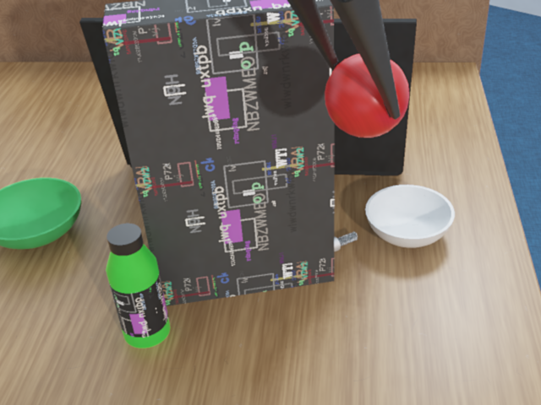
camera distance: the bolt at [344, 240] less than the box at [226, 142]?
Nope

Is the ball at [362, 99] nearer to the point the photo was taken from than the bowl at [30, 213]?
Yep

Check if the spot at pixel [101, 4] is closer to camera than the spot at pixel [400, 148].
Nope

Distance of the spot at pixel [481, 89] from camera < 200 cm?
Yep

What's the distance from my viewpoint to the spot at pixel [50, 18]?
I'd say 116.6 cm.

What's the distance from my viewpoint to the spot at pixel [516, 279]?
That's 72.1 cm.

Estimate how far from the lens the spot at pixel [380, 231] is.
Close to 74.8 cm.

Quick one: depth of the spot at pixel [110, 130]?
I'd estimate 101.0 cm.

